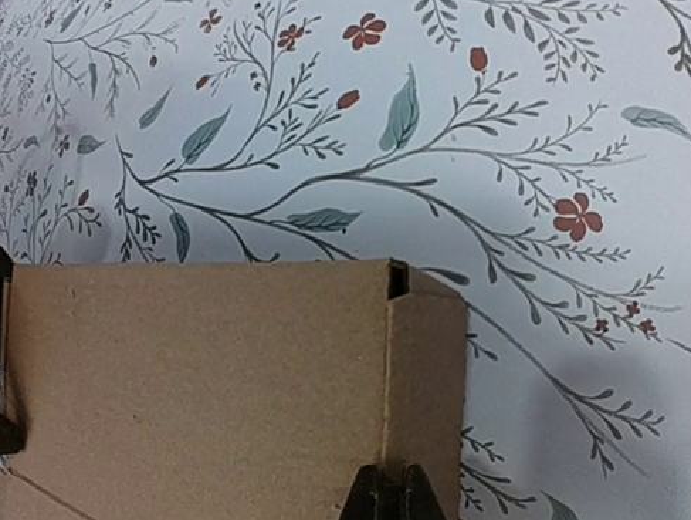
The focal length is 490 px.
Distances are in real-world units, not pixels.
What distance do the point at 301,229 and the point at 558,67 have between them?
0.103 meters

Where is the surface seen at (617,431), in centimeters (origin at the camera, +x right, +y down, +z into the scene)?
(7.5, 4.9, 11.4)

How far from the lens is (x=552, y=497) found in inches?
4.72

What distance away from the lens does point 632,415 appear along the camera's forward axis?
0.113 meters

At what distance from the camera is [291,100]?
7.16 inches

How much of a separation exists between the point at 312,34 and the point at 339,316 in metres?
0.129

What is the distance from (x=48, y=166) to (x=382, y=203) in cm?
24.2

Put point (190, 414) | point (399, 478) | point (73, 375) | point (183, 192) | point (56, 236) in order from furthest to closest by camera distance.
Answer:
1. point (56, 236)
2. point (183, 192)
3. point (73, 375)
4. point (190, 414)
5. point (399, 478)

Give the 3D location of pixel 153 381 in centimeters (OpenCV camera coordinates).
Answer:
(-5.4, 3.4, 12.6)

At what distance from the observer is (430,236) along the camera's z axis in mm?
148

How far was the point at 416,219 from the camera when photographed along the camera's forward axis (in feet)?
0.495

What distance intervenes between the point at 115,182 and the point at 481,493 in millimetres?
218

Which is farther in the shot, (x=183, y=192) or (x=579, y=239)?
(x=183, y=192)

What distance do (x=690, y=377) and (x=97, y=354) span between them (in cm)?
17.5

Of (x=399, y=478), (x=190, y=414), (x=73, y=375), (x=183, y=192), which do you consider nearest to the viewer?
(x=399, y=478)

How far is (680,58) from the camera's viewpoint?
0.377ft

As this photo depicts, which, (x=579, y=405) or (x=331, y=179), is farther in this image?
(x=331, y=179)

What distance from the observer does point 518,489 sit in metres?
0.125

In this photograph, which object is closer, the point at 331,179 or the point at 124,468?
the point at 124,468

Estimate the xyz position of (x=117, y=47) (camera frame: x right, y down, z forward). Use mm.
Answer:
(-143, -127, 256)

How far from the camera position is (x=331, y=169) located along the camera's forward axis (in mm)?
169

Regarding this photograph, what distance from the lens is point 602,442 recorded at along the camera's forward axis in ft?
0.380

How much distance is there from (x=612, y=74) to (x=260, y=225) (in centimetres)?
13.4
